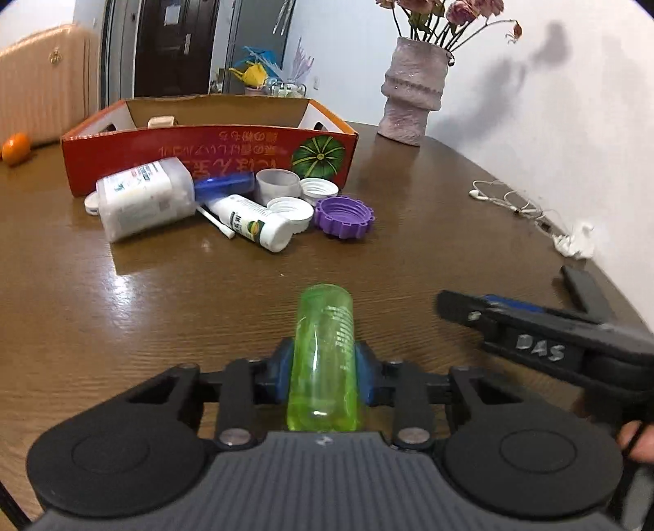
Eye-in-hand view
### The surface at (229, 43) is how far from the camera (cm)?
The depth is 219.5cm.

### What's the camera depth reading for the surface at (412, 289) (cm)?
23.9cm, roughly.

### How far away does the surface at (126, 116) sit from the point where this was shot (cm)?
36.9cm, roughly.

### Depth to the surface at (453, 219), please. I need it in cm.
Around 35.8cm.

### What distance is there between the surface at (230, 130) and the surface at (574, 252) (cm)?
Best guess: 51.0cm.

